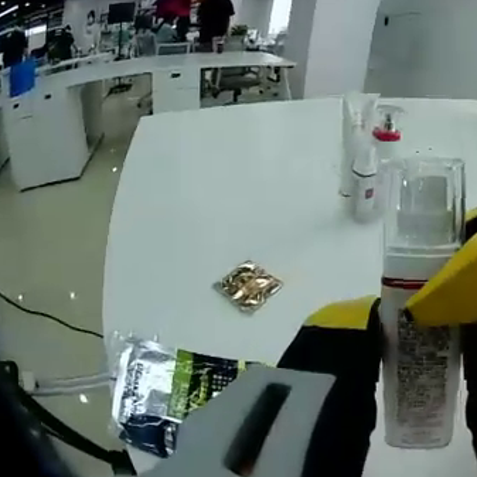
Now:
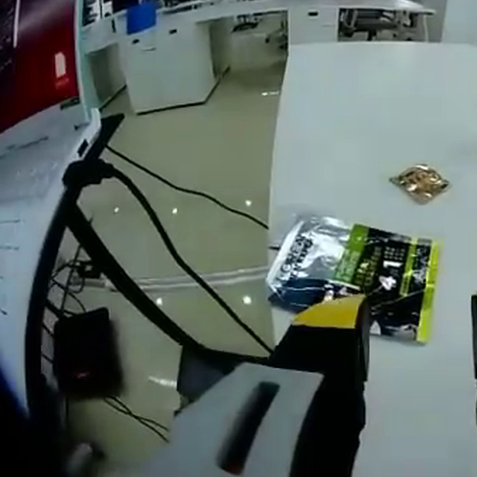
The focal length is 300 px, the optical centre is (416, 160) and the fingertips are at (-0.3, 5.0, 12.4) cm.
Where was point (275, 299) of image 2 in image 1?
[124, 436]
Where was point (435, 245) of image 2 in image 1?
[263, 368]
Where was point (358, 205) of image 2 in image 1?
[182, 323]
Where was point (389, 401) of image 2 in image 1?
out of view
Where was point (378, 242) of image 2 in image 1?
[204, 370]
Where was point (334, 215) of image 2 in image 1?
[159, 339]
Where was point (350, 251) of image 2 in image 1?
[178, 382]
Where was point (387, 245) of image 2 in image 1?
[214, 373]
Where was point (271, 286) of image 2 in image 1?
[117, 422]
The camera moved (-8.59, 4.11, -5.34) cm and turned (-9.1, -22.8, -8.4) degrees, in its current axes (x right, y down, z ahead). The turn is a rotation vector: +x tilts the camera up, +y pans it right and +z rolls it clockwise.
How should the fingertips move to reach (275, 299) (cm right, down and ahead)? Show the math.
Match in image 1: (124, 436)
Lens distortion: too large to triangulate
Estimated depth ≈ 22.8 cm
Right of the camera ≈ -12.8 cm
Down from the camera ≈ 12.5 cm
Offset = (right, down, depth) - fingertips = (-12.8, 12.5, 22.8) - (-0.3, 5.0, 12.4) = (-12.5, 7.5, 10.4) cm
Between the fingers? no
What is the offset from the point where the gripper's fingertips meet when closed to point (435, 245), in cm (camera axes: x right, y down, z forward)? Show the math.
Match in image 1: (263, 368)
Lens distortion: too large to triangulate
Estimated depth ≈ 31.0 cm
Right of the camera ≈ 2.0 cm
Down from the camera ≈ 9.1 cm
Offset = (right, down, depth) - fingertips = (2.0, 9.1, 31.0) - (-0.3, 5.0, 12.4) = (2.3, 4.1, 18.6) cm
Between the fingers? no
